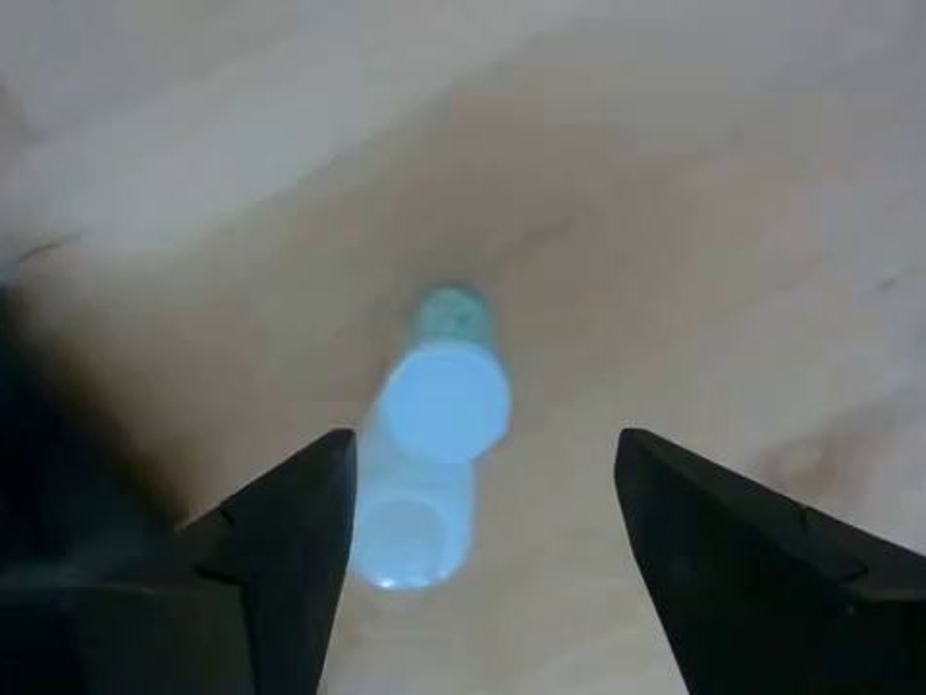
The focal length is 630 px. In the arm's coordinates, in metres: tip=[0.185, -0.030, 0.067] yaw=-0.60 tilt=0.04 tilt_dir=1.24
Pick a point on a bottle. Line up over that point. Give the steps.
Bottle: pixel (440, 414)
Going straight down, the gripper lands at: (476, 416)
Offset right in the image: about -0.008 m
Offset up in the image: about 0.001 m
Image right, in the arm's axes = (cos(yaw), sin(yaw)) = (cos(-0.60), sin(-0.60)) = (0.825, -0.565)
Image up, in the arm's axes = (-sin(yaw), cos(yaw)) = (0.565, 0.825)
Move = offset right * image right + offset up * image up = -0.008 * (0.825, -0.565) + 0.001 * (0.565, 0.825) = (-0.006, 0.005) m
Target = tip + move = (0.185, -0.030) + (-0.006, 0.005) = (0.179, -0.025) m
Distance to move = sqrt((-0.006)^2 + 0.005^2) = 0.008 m
Lined up already (within 0.02 m)? 0.008 < 0.02, so yes
